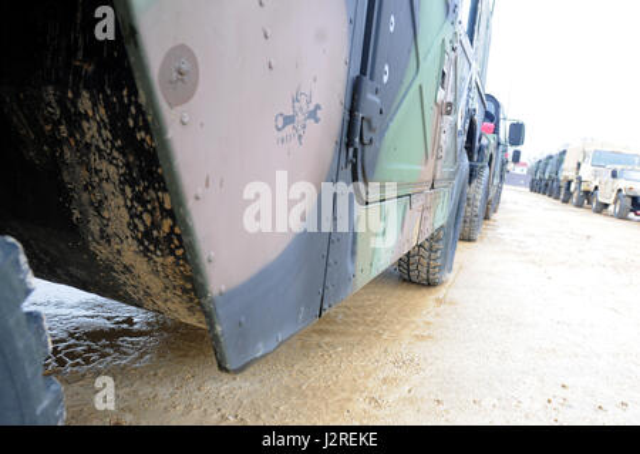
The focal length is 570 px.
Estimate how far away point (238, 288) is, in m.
1.904
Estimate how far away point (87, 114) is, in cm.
175.2
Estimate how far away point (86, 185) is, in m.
1.879
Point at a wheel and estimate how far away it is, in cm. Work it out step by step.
Position in the image: (435, 251)
Edge pixels: (414, 282), (465, 182)
Size in the image = sqrt((465 - 414)**2 + (282 - 182)**2) = 112 px
Real size ~ 84.3 cm
Depth = focal length * real size / size in the image = 570 * 84.3 / 112 = 429.0 cm
